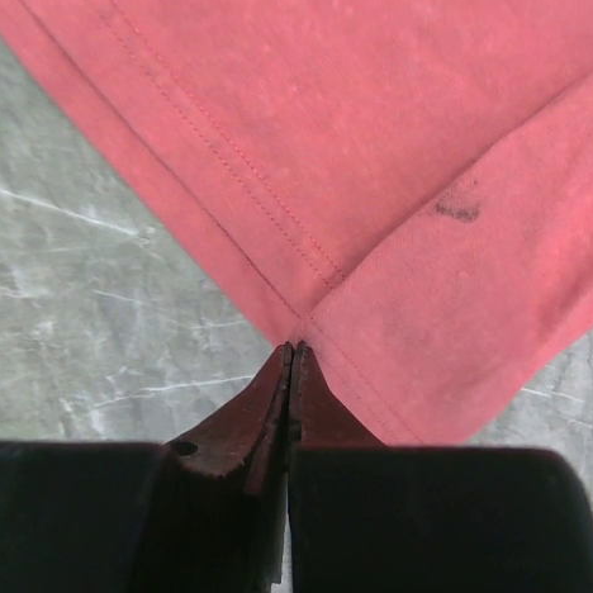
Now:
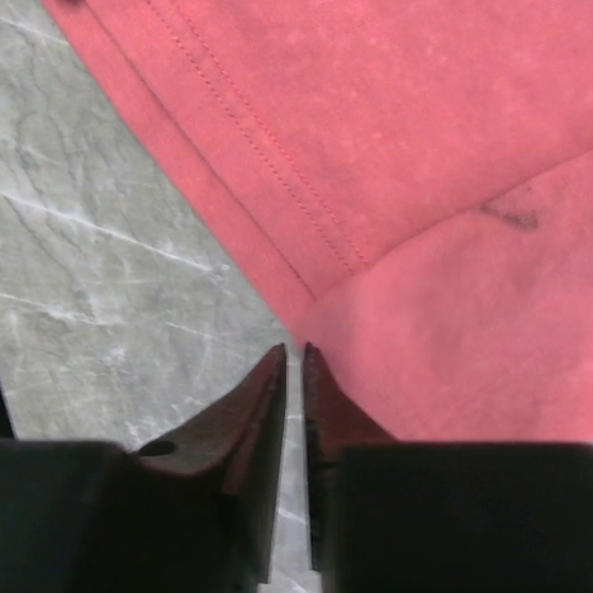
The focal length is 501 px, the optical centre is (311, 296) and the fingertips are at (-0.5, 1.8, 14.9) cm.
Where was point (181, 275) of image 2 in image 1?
[107, 241]
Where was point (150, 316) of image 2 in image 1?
[77, 285]
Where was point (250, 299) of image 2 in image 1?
[178, 262]
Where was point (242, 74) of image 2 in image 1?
[155, 30]
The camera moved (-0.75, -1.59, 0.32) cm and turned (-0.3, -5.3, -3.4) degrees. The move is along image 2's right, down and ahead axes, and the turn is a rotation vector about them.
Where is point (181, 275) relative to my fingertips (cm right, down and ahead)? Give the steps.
In image 1: (107, 241)
Lens distortion: small
Corrected for the turn = (107, 241) rotated by (0.3, 5.3, 3.4) degrees = (163, 230)
Disparity in y = 230 - 275 = -45 px
Pixels from centre = 230 - 296 = -66 px
Depth = (focal length * move down - pixels from centre * move ahead) / disparity = (501 * (-1.59) - (-66) * 0.32) / (-45) = (-796.59 - (-21.12)) / (-45) = -775.47 / (-45) = 17.2 cm
Right of the camera = (x - centre x) * depth / focal length = (181 - 311) * 17.2 / 501 = -4.5 cm
Down from the camera = (y - centre y) * depth / focal length = (275 - 296) * 17.2 / 501 = -0.7 cm
From the fingertips = (right, down, depth) - fingertips = (-4.5, -0.7, 17.2) - (-0.5, 1.8, 14.9) = (-4.0, -2.5, 2.3) cm
Would closing now pinch that exact spot? no
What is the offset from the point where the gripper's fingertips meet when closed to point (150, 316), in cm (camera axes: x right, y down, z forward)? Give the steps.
In image 1: (77, 285)
Lens distortion: small
Corrected for the turn = (77, 285) rotated by (0.3, 5.3, 3.4) degrees = (132, 271)
Disparity in y = 271 - 316 = -45 px
Pixels from centre = 271 - 296 = -25 px
Depth = (focal length * move down - pixels from centre * move ahead) / disparity = (501 * (-1.59) - (-25) * 0.32) / (-45) = (-796.59 - (-8)) / (-45) = -788.59 / (-45) = 17.5 cm
Right of the camera = (x - centre x) * depth / focal length = (150 - 311) * 17.5 / 501 = -5.6 cm
Down from the camera = (y - centre y) * depth / focal length = (316 - 296) * 17.5 / 501 = 0.7 cm
From the fingertips = (right, down, depth) - fingertips = (-5.6, 0.7, 17.5) - (-0.5, 1.8, 14.9) = (-5.1, -1.1, 2.6) cm
Would closing now pinch that exact spot? no
